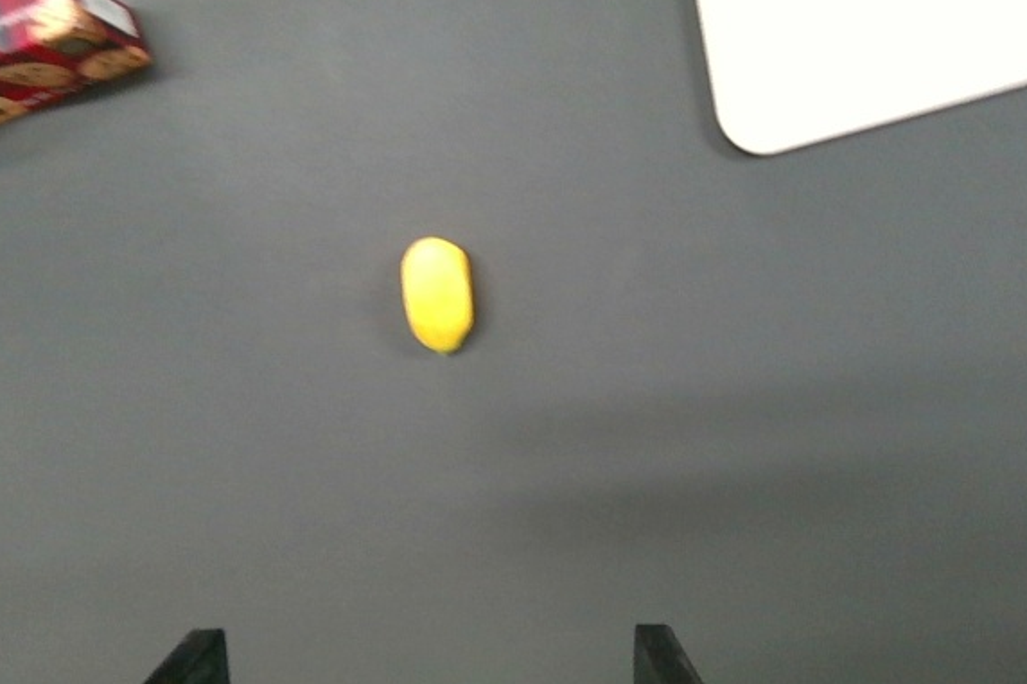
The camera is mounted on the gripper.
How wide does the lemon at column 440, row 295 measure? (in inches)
Around 2.1 inches
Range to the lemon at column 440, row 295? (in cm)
Around 49.1 centimetres
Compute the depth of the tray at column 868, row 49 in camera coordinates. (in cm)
Around 47.1 centimetres
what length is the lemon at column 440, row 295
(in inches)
Around 3.4 inches
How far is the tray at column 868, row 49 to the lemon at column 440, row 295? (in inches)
Around 13.2 inches
